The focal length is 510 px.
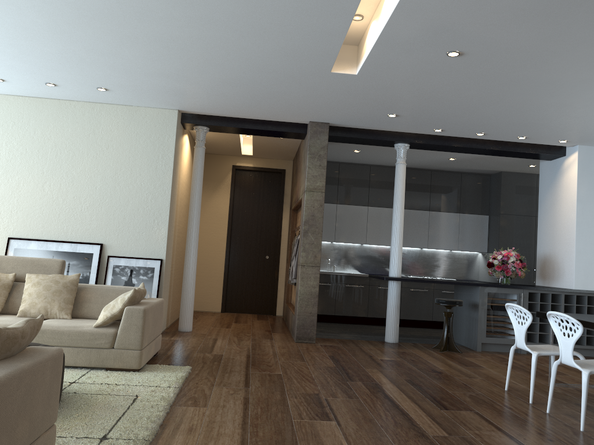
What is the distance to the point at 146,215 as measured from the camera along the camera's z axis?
6.78m

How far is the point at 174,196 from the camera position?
714 centimetres

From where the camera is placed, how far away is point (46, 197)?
21.9 ft

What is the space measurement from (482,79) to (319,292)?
5.08m

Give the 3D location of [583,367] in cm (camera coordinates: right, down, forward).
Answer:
(218, 110, 392)

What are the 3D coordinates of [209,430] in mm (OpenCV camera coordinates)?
(-549, 1307, 3234)

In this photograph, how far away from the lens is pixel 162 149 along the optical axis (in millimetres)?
6849

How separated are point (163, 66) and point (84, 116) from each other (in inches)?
81.7

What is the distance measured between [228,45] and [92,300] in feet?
9.15

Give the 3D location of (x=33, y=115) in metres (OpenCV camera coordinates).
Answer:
(-3.45, -1.40, 6.74)

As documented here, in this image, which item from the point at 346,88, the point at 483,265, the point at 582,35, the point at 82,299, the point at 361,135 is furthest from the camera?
the point at 483,265

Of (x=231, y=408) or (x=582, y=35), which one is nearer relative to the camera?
(x=231, y=408)

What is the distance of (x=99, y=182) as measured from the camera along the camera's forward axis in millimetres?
6754

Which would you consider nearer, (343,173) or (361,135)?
(361,135)

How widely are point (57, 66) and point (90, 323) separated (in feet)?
9.21

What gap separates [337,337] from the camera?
7.52 m

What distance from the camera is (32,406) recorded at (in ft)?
7.38

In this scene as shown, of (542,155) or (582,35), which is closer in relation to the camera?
(582,35)

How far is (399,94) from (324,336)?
369cm

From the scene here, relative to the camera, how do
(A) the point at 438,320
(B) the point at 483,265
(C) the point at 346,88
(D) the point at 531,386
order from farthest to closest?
(B) the point at 483,265 > (A) the point at 438,320 > (C) the point at 346,88 > (D) the point at 531,386

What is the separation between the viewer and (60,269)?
521 centimetres

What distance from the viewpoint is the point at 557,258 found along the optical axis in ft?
25.2

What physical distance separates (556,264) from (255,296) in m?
5.18
